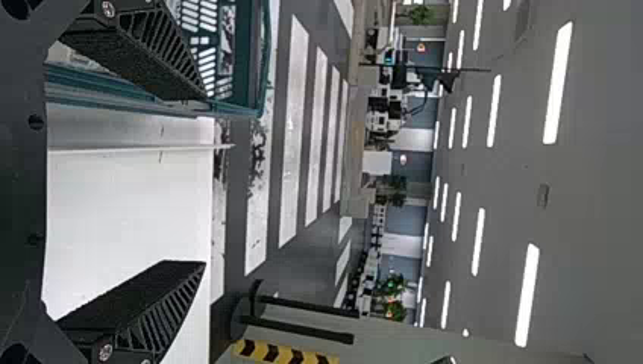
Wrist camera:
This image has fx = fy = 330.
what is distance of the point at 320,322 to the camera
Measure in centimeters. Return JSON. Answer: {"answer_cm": 288.4}
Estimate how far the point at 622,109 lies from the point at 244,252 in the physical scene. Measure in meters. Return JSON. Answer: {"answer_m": 3.084}
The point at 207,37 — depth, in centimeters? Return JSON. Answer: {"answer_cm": 42.8}
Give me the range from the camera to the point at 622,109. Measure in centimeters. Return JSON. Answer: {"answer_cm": 248.8}
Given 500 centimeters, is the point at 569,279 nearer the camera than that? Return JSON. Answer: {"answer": true}
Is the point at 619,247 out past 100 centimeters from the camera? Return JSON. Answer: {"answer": true}
